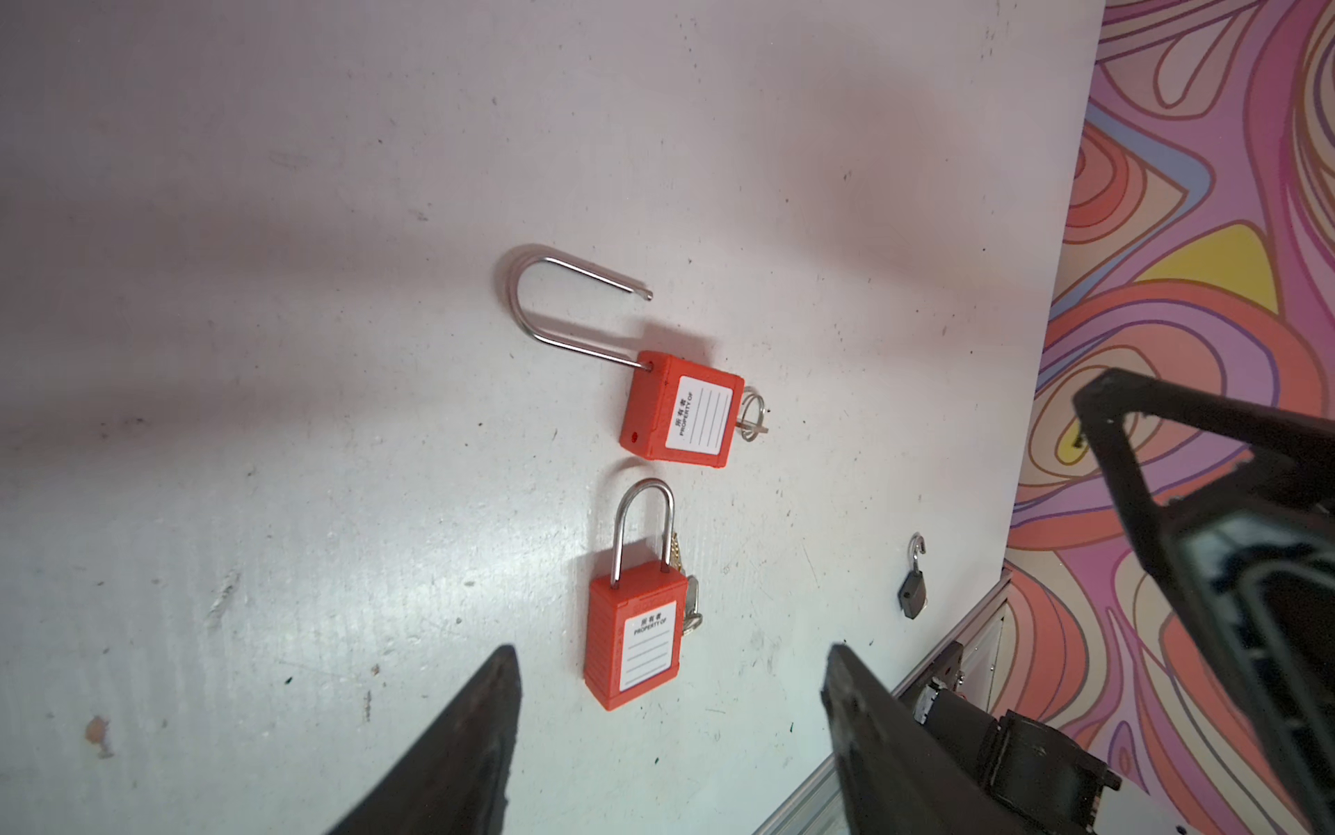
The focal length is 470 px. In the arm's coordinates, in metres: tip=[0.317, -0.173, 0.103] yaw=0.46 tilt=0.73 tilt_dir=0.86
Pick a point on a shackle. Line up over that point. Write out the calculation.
Shackle: at (651, 482)
Where the gripper would land: (497, 521)
Offset right in the picture ≈ 0.059 m
Offset up in the picture ≈ 0.003 m
Picture right, in the arm's axes = (cos(yaw), sin(yaw)) = (cos(0.46), sin(0.46)) = (0.896, 0.444)
Picture up, in the arm's axes = (-sin(yaw), cos(yaw)) = (-0.444, 0.896)
Move = offset right × picture right + offset up × picture up = 0.059 × (0.896, 0.444) + 0.003 × (-0.444, 0.896) = (0.052, 0.029) m
New position = tip + move = (0.317, -0.173) + (0.052, 0.029) = (0.369, -0.144) m
Length of the move = √(0.052² + 0.029²) = 0.060 m
Lined up before moving (within 0.02 m)? 0.060 ≥ 0.02, so no
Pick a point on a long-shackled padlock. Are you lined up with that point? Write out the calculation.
Long-shackled padlock: at (637, 601)
Where the gripper would land: (497, 521)
Offset right in the picture ≈ 0.046 m
Offset up in the picture ≈ -0.038 m
Picture right, in the arm's axes = (cos(yaw), sin(yaw)) = (cos(0.46), sin(0.46)) = (0.896, 0.444)
Picture up, in the arm's axes = (-sin(yaw), cos(yaw)) = (-0.444, 0.896)
Move = offset right × picture right + offset up × picture up = 0.046 × (0.896, 0.444) + (-0.038) × (-0.444, 0.896) = (0.058, -0.014) m
New position = tip + move = (0.317, -0.173) + (0.058, -0.014) = (0.375, -0.187) m
Length of the move = √(0.058² + (-0.014)²) = 0.060 m
Lined up (within 0.02 m)? 0.060 ≥ 0.02, so no
